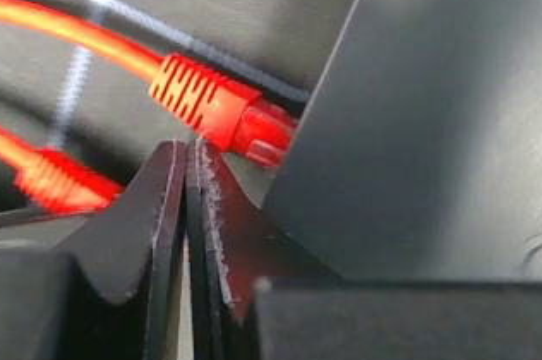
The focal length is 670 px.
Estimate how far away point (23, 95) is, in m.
0.179
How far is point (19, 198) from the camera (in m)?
0.187
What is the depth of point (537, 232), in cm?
10.8
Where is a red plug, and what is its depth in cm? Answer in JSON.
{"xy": [225, 110], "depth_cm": 14.1}
